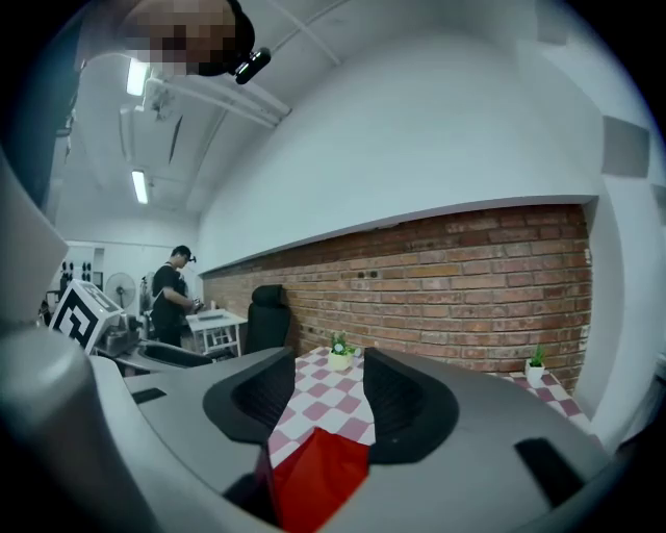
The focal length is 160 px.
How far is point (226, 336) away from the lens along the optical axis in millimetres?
1472

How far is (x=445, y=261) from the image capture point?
0.57 m

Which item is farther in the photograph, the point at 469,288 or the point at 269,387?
the point at 469,288

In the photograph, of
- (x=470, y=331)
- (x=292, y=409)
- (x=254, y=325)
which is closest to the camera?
(x=292, y=409)

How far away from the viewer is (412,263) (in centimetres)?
66.1

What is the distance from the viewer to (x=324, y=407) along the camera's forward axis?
1.390 feet

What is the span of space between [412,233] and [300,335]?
0.97 m

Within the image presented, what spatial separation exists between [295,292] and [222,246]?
5.037 feet

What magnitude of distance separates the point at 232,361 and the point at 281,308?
1.09 m

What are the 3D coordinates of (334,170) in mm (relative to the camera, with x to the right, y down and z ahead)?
(28, -556, 774)

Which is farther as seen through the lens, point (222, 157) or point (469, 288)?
point (222, 157)

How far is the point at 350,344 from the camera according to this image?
0.84 m

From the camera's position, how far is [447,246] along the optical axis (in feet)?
1.86

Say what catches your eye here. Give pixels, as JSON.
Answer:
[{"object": "person", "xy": [169, 297]}]

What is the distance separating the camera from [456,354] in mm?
516

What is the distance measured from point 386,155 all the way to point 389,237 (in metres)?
0.39

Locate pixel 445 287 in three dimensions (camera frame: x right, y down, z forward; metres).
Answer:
(0.488, 0.068, 0.570)

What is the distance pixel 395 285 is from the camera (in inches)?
27.75
